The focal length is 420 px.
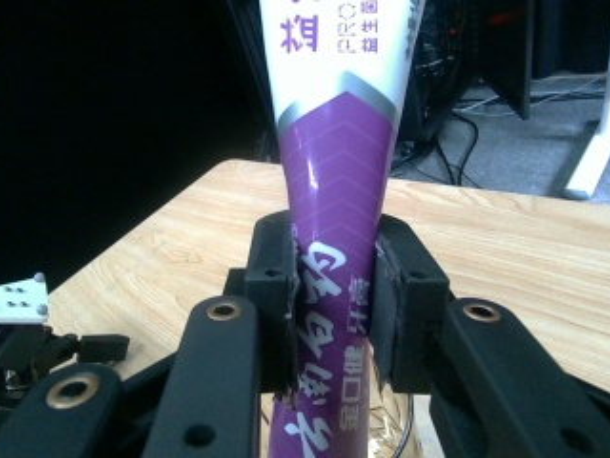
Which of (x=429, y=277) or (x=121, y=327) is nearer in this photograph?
(x=429, y=277)

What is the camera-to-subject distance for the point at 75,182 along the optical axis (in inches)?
42.66

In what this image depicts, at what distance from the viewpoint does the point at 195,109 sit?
53.99 inches

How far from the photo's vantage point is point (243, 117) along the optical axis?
5.129ft

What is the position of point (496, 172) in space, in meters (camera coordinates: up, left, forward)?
(0.187, -0.634, 1.398)

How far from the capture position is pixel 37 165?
997mm

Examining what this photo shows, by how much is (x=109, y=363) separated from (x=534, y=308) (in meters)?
0.349

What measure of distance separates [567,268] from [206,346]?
33.3 cm

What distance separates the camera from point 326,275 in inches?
3.48

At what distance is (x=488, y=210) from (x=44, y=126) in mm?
1040

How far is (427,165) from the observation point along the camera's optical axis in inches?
60.46

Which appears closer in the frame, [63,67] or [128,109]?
[63,67]

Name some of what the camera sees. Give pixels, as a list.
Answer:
- tube [338, 182]

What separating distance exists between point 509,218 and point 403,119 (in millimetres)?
1281

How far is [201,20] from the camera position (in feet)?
4.360

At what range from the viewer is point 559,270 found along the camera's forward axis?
1.050ft

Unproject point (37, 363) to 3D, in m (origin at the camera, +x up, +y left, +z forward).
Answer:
(-0.098, 0.194, 0.290)
